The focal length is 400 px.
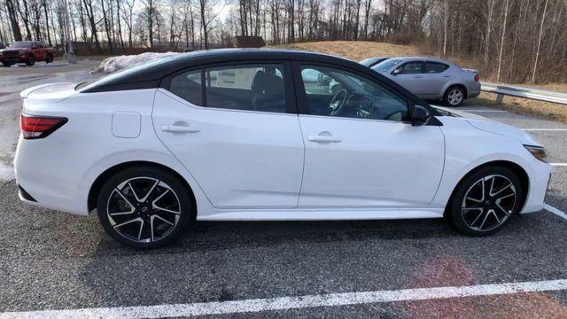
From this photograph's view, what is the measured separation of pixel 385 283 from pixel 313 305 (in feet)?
2.04

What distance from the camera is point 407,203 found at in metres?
3.45

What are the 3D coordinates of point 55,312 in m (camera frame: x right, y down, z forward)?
(-1.44, 0.97, 2.52)

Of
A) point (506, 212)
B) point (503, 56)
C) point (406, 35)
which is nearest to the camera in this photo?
point (506, 212)

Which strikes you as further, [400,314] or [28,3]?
[28,3]

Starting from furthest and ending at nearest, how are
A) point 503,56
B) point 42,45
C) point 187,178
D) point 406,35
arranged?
point 406,35
point 42,45
point 503,56
point 187,178

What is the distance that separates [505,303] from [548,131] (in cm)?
795

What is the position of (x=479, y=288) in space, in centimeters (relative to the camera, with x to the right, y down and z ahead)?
(143, 94, 290)

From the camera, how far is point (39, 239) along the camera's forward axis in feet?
11.2

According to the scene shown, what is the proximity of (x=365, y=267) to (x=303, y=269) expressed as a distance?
50cm

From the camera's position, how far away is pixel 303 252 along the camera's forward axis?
3.32m

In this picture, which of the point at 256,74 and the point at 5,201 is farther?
the point at 5,201

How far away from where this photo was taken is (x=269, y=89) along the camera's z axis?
321 centimetres

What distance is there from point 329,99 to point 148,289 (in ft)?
6.61

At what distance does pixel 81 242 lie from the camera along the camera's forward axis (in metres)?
3.36

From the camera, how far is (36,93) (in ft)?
11.0

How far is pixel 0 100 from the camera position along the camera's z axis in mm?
11516

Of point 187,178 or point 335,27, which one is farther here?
point 335,27

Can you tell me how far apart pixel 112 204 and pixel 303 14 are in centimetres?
6699

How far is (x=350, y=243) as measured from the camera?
349cm

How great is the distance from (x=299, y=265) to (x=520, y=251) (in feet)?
6.41

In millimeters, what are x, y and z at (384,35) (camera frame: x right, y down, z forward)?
(15719, -19151, 61719)

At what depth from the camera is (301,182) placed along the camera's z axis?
322 centimetres
